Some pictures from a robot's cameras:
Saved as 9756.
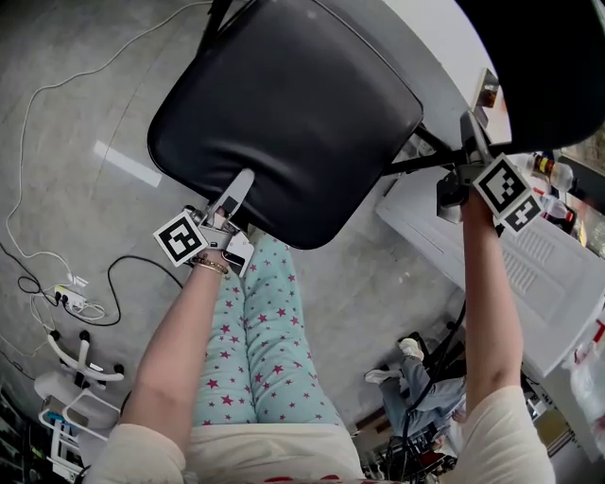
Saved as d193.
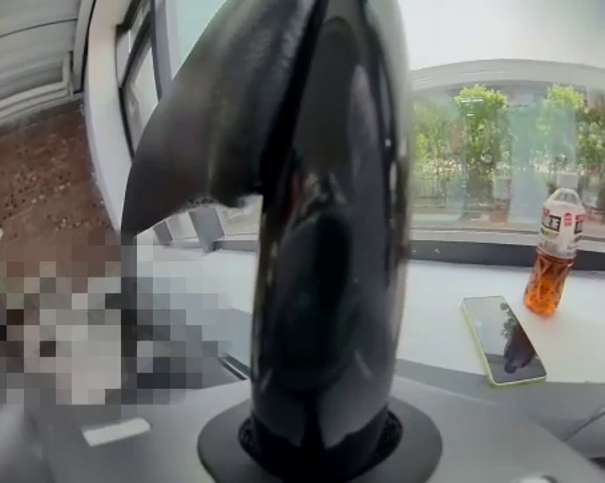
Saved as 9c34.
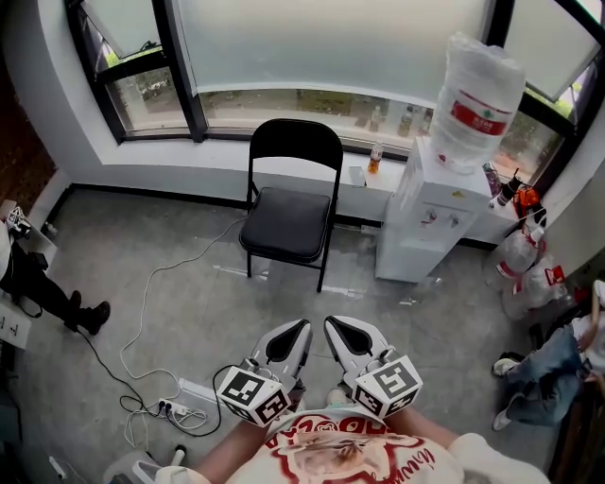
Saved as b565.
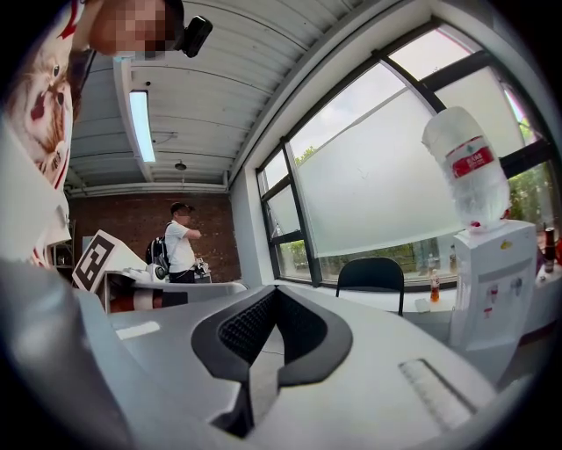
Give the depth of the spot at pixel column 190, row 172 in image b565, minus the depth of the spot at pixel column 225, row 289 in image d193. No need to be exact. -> 1990 millimeters.
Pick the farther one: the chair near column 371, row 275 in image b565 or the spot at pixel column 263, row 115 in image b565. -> The spot at pixel column 263, row 115 in image b565.
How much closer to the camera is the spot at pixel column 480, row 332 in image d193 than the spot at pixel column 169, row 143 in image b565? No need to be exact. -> 1451 millimeters.
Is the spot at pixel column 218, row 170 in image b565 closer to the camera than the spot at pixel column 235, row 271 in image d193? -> No.
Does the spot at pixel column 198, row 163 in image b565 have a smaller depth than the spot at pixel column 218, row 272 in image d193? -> No.
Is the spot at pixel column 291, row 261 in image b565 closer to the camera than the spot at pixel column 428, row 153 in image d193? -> No.
